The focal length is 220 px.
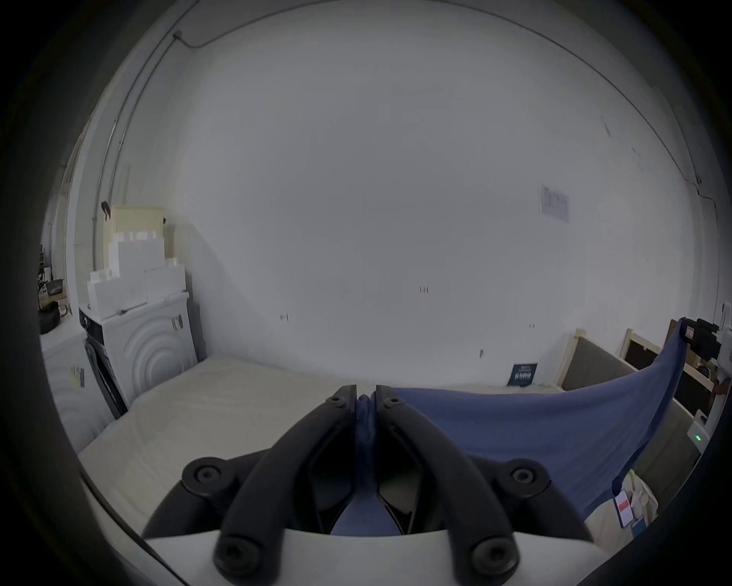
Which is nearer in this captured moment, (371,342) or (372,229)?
(372,229)

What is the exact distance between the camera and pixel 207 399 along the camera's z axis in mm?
649

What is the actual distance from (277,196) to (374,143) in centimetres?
50.1

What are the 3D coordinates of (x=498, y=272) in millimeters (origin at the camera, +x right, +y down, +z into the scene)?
(592, -93, 852)

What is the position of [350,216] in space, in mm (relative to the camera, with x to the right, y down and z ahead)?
(-70, -326, 879)

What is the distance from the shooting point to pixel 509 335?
0.90 metres

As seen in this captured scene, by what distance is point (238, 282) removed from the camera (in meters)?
1.00

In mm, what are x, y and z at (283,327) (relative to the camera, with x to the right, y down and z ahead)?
(-413, 171, 1020)

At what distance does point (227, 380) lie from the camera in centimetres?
80.2

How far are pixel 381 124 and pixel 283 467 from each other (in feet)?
3.56

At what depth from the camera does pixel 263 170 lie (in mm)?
869

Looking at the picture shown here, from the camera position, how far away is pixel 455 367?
0.96m

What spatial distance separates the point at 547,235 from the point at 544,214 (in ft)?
0.34

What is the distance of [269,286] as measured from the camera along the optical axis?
0.99 m

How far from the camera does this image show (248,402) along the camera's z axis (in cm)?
70.2

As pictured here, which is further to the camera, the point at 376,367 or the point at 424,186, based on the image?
the point at 376,367

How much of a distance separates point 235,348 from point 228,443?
699 millimetres

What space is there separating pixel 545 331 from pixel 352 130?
1.37 meters

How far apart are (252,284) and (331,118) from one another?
896 millimetres

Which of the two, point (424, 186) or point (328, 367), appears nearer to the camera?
point (424, 186)

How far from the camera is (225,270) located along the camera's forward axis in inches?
39.37
